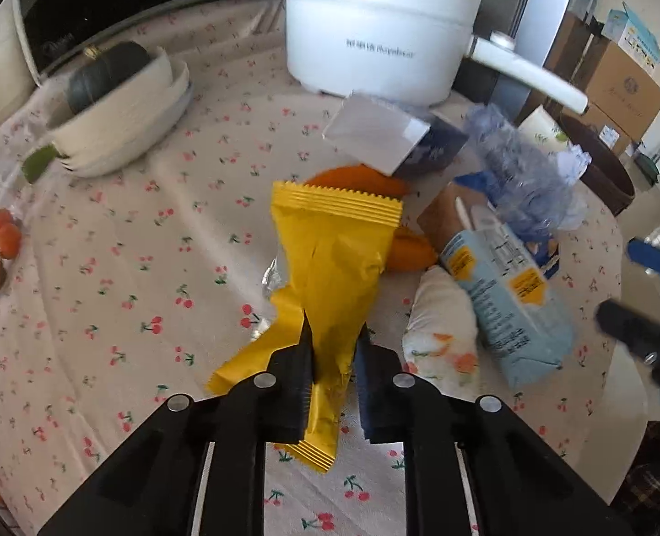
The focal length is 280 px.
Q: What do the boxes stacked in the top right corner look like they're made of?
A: Brown cardboard
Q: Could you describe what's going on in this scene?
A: A black two-fingered gripper is at a crumpled yellow wrapper over a table covered with a cherry-print cloth. Other packages, crumpled plastic and a small box are gathered nearby, with a white pot and some bowls toward the back. Cardboard boxes can be seen beyond the table.
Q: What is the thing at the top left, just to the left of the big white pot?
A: A stack of white bowls
Q: Depth estimate for the spot at x=442, y=335, please.
A: Approximately 12.0 centimeters.
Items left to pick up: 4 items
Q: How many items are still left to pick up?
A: 4 items
Q: If I'm looking through this camera, how far away is the spot at pixel x=211, y=64?
A: Close to 30.7 centimeters.
